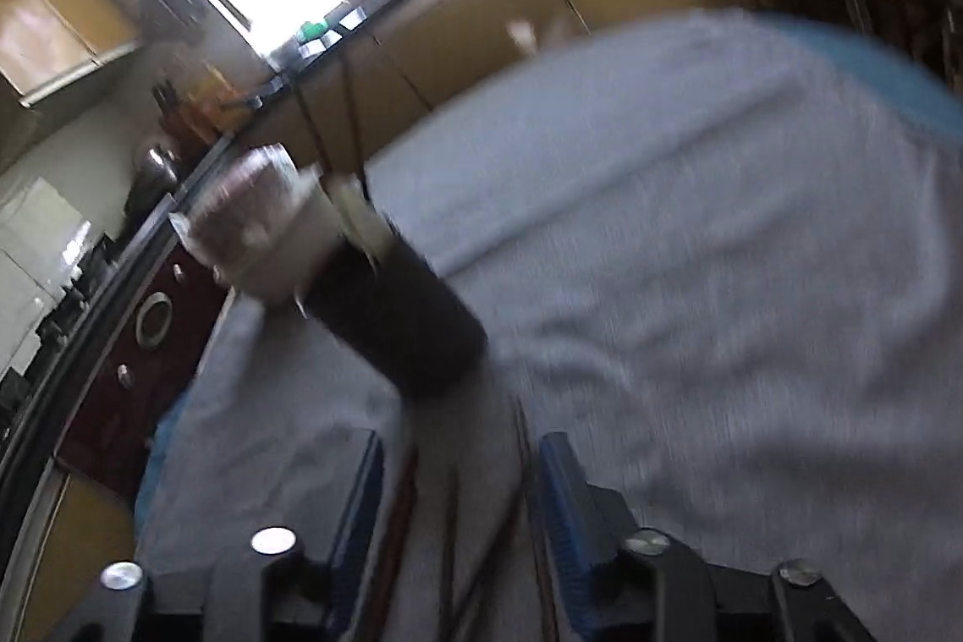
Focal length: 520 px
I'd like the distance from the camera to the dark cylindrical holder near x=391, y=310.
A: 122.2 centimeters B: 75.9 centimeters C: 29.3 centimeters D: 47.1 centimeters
C
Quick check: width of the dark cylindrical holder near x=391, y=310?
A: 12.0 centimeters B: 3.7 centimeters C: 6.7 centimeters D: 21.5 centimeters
C
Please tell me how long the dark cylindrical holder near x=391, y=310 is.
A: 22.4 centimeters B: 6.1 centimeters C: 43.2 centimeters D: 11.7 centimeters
D
